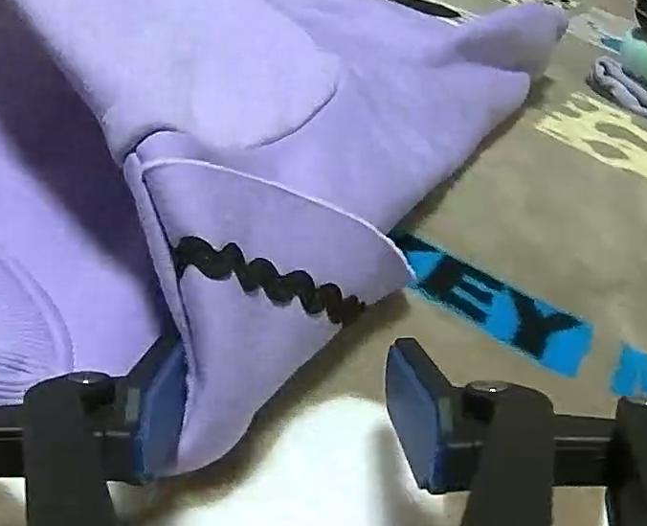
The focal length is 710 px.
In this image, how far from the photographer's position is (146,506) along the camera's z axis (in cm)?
14.2

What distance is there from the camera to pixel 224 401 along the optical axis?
0.479ft

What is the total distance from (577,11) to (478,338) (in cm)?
81.5

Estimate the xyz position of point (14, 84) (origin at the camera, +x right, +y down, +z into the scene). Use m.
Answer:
(-0.120, -0.068, 0.253)

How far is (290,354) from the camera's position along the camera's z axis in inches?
6.67

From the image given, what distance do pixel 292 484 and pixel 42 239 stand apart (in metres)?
0.10

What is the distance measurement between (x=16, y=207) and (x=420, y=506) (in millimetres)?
146

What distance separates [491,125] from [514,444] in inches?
11.62

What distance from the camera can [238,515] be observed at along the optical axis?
14.8 cm

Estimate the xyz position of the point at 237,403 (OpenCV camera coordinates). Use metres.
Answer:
(-0.018, 0.030, 0.150)

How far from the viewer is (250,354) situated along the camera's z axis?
15.8 centimetres

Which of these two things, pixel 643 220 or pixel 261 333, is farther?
pixel 643 220

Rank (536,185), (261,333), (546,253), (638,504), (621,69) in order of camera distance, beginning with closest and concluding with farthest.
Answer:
(638,504) → (261,333) → (546,253) → (536,185) → (621,69)

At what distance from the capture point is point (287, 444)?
0.554 ft

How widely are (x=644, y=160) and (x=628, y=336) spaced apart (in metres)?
0.21

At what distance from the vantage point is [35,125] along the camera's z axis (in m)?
0.24

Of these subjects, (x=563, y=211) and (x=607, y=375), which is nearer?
(x=607, y=375)

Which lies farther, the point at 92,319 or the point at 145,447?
the point at 92,319

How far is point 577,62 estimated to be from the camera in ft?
1.96

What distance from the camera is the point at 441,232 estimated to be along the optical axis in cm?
27.2

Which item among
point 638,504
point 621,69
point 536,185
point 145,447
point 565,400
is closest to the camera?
point 638,504

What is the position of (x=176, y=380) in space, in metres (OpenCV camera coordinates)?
(-0.026, 0.022, 0.127)

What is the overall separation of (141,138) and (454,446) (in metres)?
0.11
